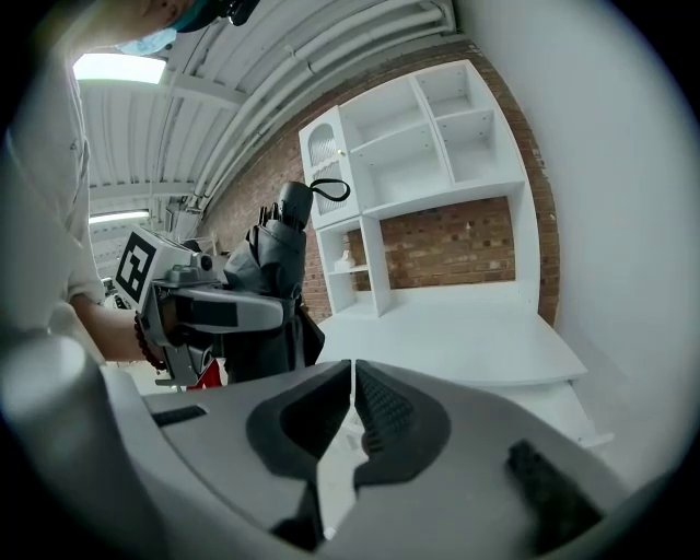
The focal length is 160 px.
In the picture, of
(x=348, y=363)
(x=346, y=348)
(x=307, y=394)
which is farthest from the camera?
(x=346, y=348)

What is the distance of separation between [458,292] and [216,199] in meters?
3.872

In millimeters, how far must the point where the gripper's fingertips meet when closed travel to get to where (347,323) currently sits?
746

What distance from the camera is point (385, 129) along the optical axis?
81.4 cm

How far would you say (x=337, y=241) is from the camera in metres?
1.036

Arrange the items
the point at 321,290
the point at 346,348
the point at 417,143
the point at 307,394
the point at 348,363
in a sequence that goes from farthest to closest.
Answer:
the point at 321,290 > the point at 417,143 > the point at 346,348 > the point at 348,363 > the point at 307,394

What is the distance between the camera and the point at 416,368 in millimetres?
412

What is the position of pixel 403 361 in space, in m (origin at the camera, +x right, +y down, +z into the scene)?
(0.157, 0.259, 0.455)

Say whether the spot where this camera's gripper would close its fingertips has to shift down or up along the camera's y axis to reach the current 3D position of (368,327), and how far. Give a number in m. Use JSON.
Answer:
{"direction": "down", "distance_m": 0.183}

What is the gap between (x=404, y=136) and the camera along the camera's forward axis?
608 mm

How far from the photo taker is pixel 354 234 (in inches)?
44.77

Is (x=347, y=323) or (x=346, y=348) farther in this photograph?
(x=347, y=323)

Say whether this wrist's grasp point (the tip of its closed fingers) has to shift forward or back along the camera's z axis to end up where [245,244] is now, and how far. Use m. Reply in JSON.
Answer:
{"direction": "forward", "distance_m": 0.052}

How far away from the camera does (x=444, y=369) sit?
0.375m

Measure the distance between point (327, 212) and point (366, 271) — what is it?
495 mm

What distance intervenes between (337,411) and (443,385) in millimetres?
68

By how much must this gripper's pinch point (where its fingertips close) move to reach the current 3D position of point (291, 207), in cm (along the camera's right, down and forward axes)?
(-6.0, -13.0, 6.4)

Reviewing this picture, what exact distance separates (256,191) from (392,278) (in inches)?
73.06

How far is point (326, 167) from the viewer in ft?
2.639

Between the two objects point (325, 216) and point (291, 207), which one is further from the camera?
point (325, 216)

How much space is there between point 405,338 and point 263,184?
204.8 centimetres

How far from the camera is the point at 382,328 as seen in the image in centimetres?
69.7

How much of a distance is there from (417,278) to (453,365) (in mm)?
669

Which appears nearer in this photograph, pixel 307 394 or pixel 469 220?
pixel 307 394

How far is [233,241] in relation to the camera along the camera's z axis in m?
2.181

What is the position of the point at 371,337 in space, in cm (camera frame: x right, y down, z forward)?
(8.2, 24.9, 64.3)

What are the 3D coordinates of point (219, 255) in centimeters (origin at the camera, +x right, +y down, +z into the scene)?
(-202.6, -32.2, 212.9)
